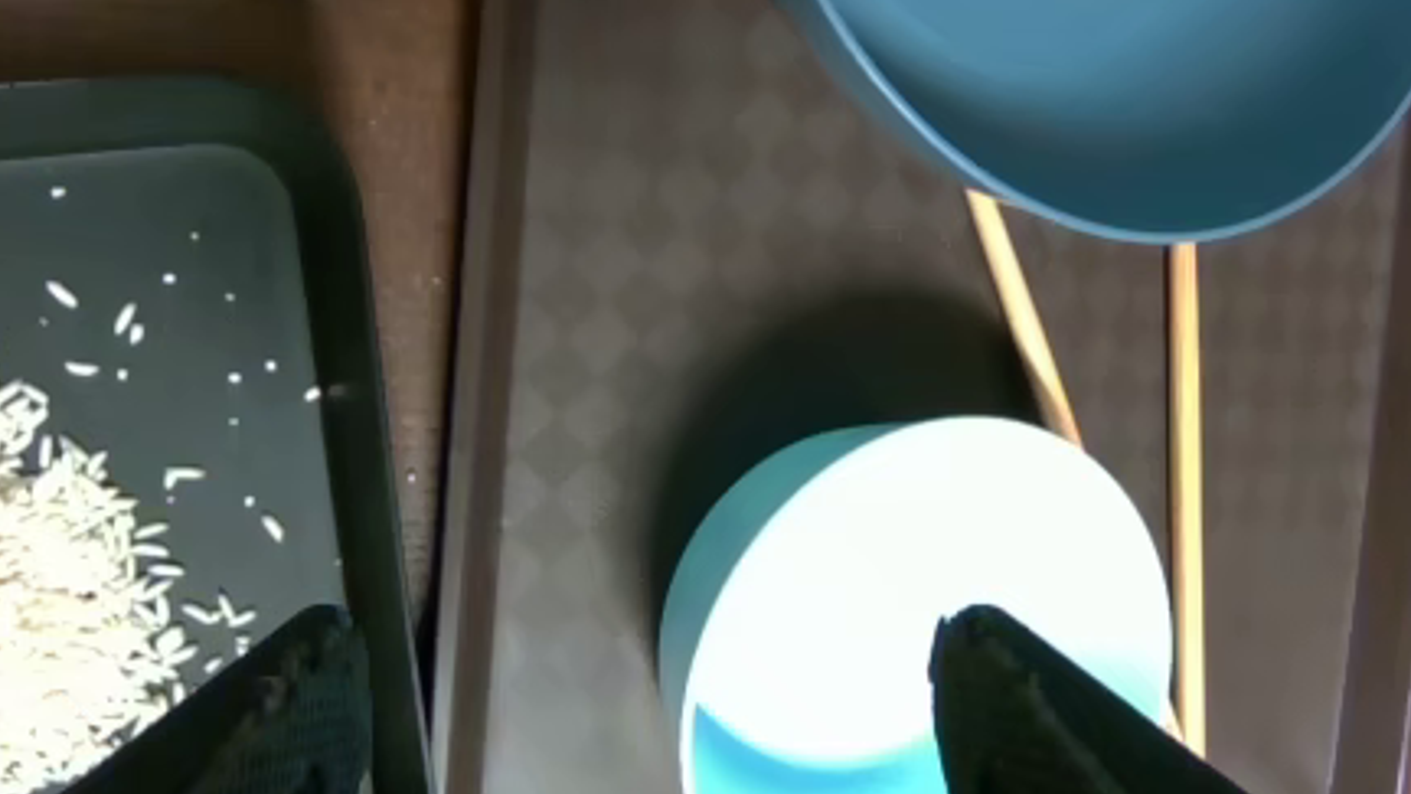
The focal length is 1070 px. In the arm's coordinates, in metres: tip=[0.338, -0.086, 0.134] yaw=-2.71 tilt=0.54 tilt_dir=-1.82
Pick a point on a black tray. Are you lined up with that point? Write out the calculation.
Black tray: pixel (197, 168)
Going straight down, the gripper lands at: (408, 415)
Offset right in the image: about -0.041 m
Offset up in the image: about 0.051 m
Image right, in the arm's axes = (cos(yaw), sin(yaw)) = (cos(-2.71), sin(-2.71)) = (-0.908, -0.418)
Image up, in the arm's axes = (-sin(yaw), cos(yaw)) = (0.418, -0.908)
Move = offset right * image right + offset up * image up = -0.041 * (-0.908, -0.418) + 0.051 * (0.418, -0.908) = (0.059, -0.029) m
Goal = tip + move = (0.338, -0.086) + (0.059, -0.029) = (0.397, -0.115) m
Length of the move = sqrt(0.059^2 + (-0.029)^2) = 0.066 m
Lined up (within 0.02 m)? 0.066 >= 0.02, so no
